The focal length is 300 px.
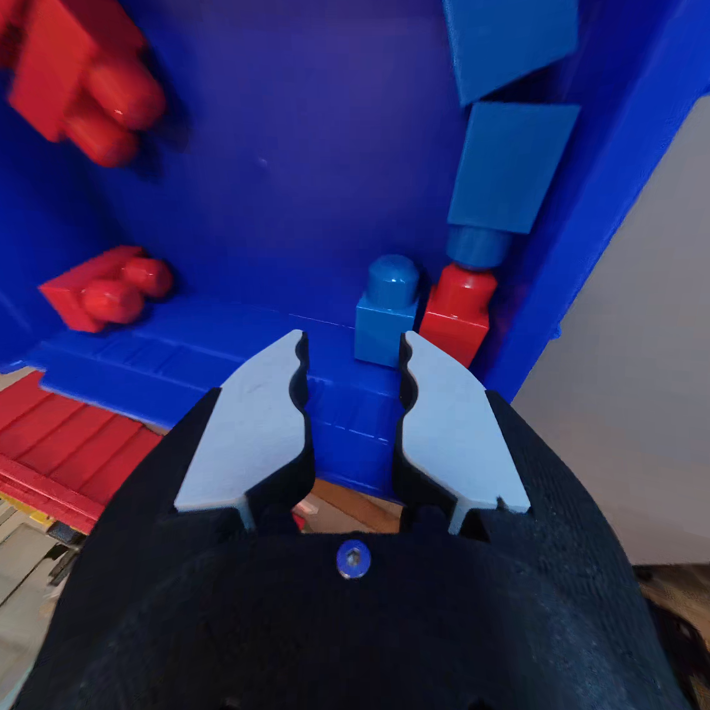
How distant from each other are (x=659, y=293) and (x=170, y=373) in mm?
262

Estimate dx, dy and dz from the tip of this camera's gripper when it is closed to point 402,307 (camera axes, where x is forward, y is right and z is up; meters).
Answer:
(0.010, 0.025, 0.016)

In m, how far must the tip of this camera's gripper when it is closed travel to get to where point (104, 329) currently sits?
0.181

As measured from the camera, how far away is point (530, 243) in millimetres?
118

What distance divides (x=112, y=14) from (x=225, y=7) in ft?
0.167

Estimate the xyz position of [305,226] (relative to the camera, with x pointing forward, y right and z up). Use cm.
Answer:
(17.2, -2.9, 7.4)

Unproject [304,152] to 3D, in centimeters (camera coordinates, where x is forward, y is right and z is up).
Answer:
(14.7, -2.5, 10.0)

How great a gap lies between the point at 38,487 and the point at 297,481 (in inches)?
14.94

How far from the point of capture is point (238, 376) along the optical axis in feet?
0.320

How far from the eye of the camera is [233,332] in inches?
8.07

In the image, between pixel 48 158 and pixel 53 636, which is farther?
pixel 48 158

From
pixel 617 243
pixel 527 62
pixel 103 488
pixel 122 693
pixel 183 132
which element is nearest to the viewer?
pixel 122 693

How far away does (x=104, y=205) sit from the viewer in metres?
0.204

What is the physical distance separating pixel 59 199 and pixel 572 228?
10.77 inches

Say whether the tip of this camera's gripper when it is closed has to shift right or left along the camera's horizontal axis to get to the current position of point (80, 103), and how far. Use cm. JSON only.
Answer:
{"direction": "left", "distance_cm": 12.7}

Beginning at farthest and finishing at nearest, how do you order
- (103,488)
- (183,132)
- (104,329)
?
(103,488)
(104,329)
(183,132)

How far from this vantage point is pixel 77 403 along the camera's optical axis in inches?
13.89

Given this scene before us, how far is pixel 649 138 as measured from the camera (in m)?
0.077

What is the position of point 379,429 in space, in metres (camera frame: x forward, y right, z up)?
(0.157, 0.013, -0.039)

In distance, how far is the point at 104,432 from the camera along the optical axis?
354 millimetres

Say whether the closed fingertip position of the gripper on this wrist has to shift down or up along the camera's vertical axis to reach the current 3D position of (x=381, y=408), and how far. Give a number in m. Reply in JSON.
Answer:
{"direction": "down", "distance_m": 0.039}

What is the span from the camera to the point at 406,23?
0.110 meters

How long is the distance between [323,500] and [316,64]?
378 millimetres

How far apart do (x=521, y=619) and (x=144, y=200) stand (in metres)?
0.258

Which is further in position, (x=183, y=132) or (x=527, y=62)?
(x=183, y=132)

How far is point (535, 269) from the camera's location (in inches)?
4.29

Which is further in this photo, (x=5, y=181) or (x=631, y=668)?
(x=5, y=181)
